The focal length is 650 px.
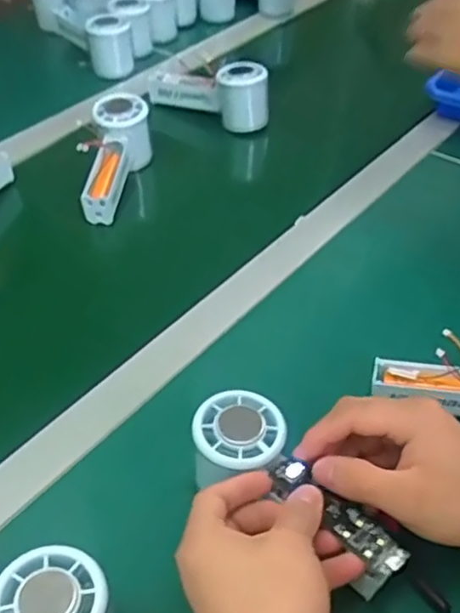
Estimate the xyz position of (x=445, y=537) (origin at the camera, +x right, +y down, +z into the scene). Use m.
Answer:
(0.121, 0.130, 0.344)

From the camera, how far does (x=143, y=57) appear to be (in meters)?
0.953

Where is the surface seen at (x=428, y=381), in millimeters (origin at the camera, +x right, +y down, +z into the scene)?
(144, 56, 462)

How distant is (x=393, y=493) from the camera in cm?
34.7

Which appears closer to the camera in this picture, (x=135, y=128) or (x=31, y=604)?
(x=31, y=604)

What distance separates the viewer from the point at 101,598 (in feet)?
1.028

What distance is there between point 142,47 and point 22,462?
651 millimetres

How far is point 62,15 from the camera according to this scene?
94.9cm

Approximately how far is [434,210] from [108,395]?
39.3cm

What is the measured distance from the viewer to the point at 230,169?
851 millimetres

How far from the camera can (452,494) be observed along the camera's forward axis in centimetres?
33.7

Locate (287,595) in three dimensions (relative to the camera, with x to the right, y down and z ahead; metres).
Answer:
(0.027, 0.134, 0.281)

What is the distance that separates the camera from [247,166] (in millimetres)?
839

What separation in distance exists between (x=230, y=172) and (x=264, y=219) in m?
0.081

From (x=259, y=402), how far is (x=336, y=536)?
100 millimetres

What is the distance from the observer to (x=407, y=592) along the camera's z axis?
1.206 feet

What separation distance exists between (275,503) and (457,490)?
104 millimetres

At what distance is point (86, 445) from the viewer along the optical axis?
0.487 metres

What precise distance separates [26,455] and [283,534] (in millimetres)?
232
